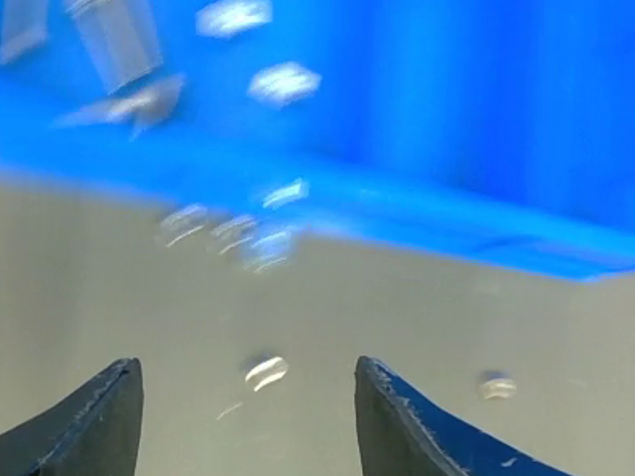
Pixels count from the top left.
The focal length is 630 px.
Question: left shift needed to align gripper with the blue tray at (528, 103)?
[A] No [B] Yes
Answer: [A]

Question: What depth would a depth sensor at the camera report for the blue tray at (528, 103)?
[A] 347 millimetres [B] 191 millimetres [C] 106 millimetres
Answer: [A]

